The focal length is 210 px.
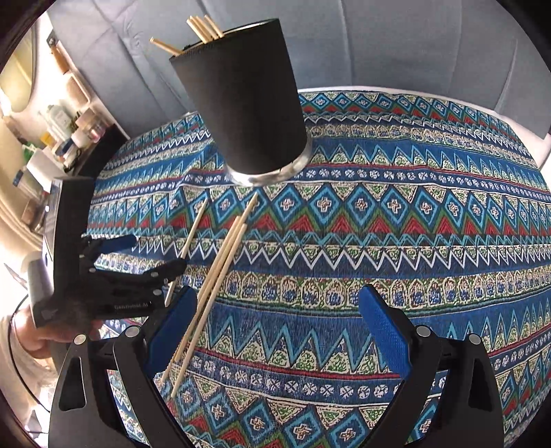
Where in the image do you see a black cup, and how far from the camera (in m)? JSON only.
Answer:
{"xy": [248, 103], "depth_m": 0.158}

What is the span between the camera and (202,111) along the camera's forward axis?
17.2cm

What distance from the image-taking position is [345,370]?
132 mm

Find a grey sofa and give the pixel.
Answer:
(378, 45)

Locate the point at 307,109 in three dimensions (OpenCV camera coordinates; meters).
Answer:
(0.052, -0.192, 0.300)

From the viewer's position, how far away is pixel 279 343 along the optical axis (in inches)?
6.08

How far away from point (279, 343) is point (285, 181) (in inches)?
6.62

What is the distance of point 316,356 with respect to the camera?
0.143 metres

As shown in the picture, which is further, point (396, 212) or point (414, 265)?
point (396, 212)

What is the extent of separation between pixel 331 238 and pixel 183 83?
202mm

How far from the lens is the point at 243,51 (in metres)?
0.117

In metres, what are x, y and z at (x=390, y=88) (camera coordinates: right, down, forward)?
(0.209, -0.256, 0.281)

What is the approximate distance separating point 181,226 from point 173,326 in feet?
0.592

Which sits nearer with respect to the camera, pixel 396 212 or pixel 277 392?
pixel 277 392

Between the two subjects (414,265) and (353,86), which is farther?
(353,86)

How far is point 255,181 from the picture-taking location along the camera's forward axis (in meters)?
0.240

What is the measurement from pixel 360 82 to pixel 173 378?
1.641ft

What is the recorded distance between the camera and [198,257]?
214 millimetres

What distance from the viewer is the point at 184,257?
21.6cm
